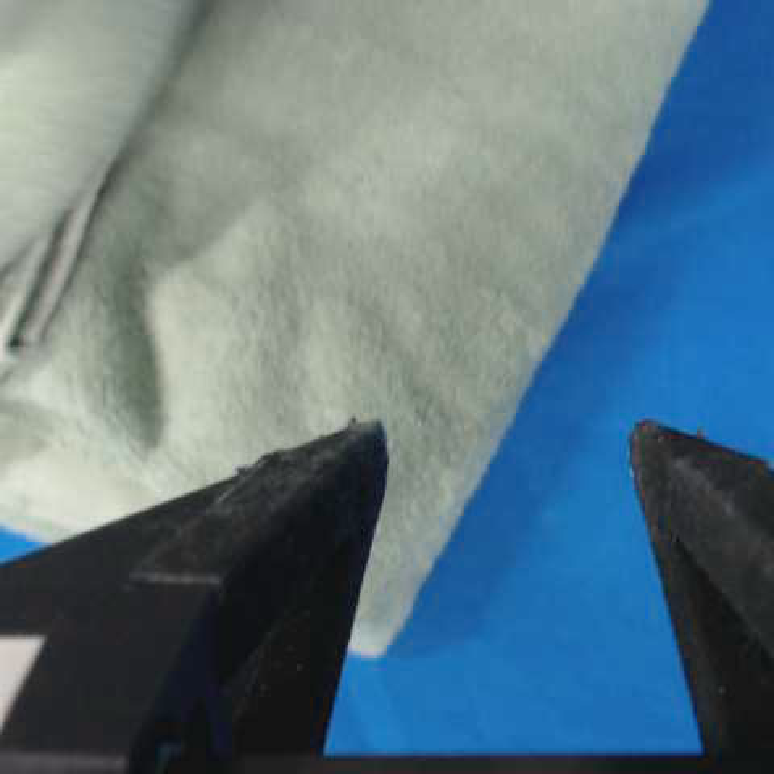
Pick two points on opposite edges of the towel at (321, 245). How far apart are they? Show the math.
Real span ≈ 15.3 cm
Endpoints: (129, 145), (539, 359)
Apparent span = √((539 - 129)² + (359 - 145)²) = 462 px
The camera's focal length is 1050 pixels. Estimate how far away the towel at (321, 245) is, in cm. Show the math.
Distance = focal length × real span / apparent span = 1050 × 15.3 / 462 = 34.8 cm
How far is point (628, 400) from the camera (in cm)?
35.6
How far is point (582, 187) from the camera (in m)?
0.324
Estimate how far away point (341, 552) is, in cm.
13.0
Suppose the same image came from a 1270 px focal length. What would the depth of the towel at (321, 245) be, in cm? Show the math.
Distance = focal length × real span / apparent span = 1270 × 15.3 / 462 = 42.1 cm
